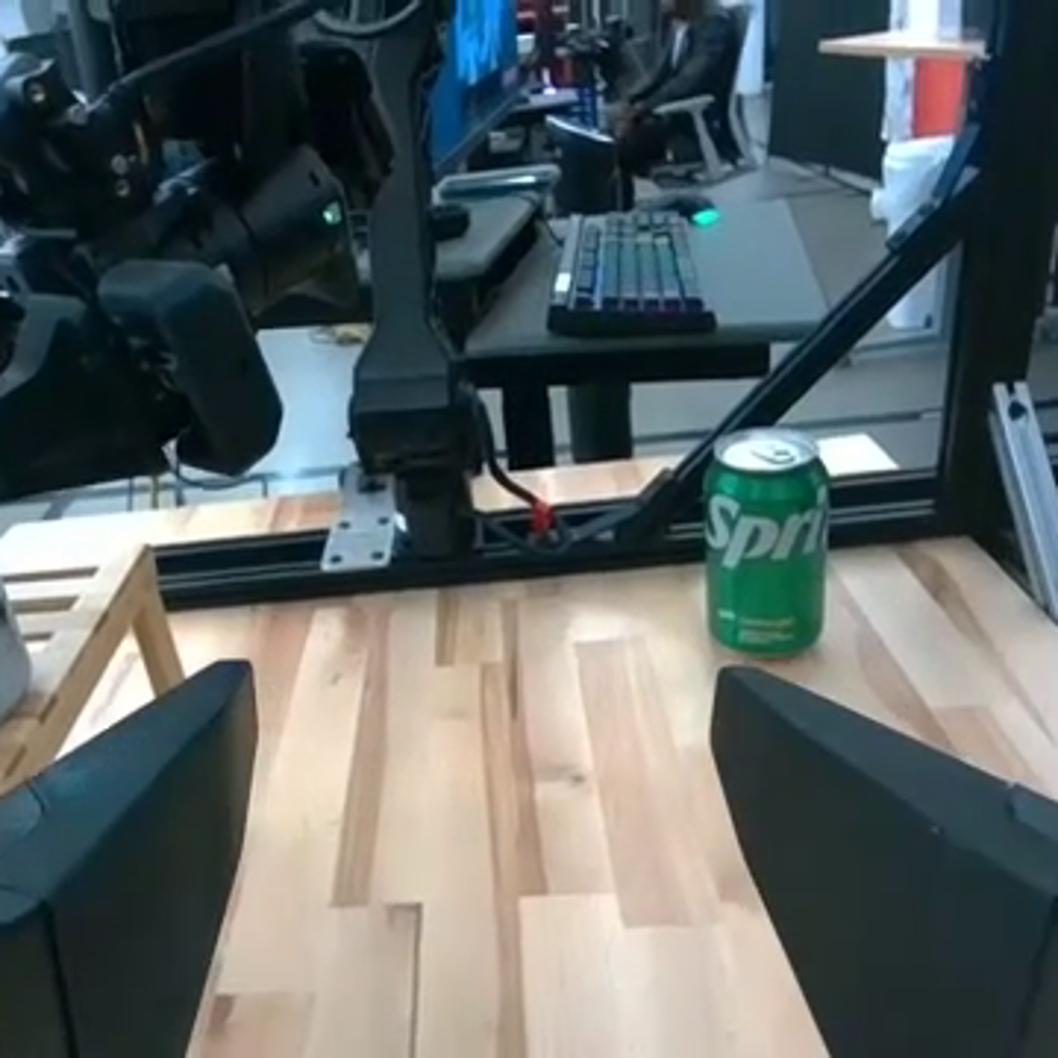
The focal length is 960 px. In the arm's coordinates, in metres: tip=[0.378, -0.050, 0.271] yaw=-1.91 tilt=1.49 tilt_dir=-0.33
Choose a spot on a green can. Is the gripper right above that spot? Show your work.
Green can: at (765, 483)
Going straight down, the gripper lands: below the picture
Offset right in the picture ≈ 0.169 m
Offset up in the picture ≈ 0.381 m
Picture right, in the arm's axes = (cos(yaw), sin(yaw)) = (cos(-1.91), sin(-1.91)) = (-0.333, -0.943)
Picture up, in the arm's axes = (-sin(yaw), cos(yaw)) = (0.943, -0.333)
Move = offset right × picture right + offset up × picture up = 0.169 × (-0.333, -0.943) + 0.381 × (0.943, -0.333) = (0.303, -0.286) m
Target = tip + move = (0.378, -0.050) + (0.303, -0.286) = (0.681, -0.336) m
Length of the move = √(0.303² + (-0.286)²) = 0.417 m
Lined up (within 0.02 m)? 0.417 ≥ 0.02, so no
